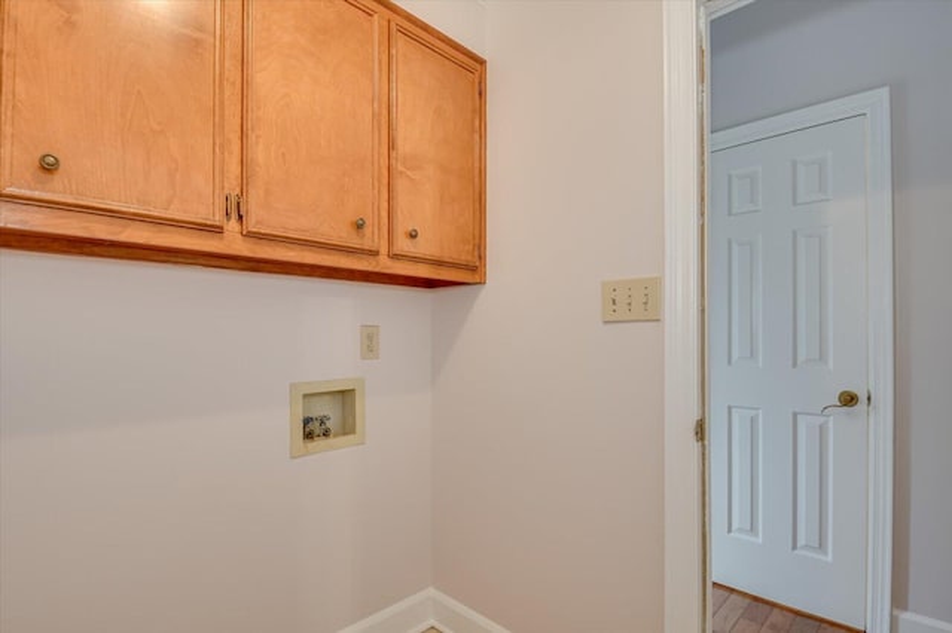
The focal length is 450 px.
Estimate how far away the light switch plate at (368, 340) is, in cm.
169.4
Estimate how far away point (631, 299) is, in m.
1.328
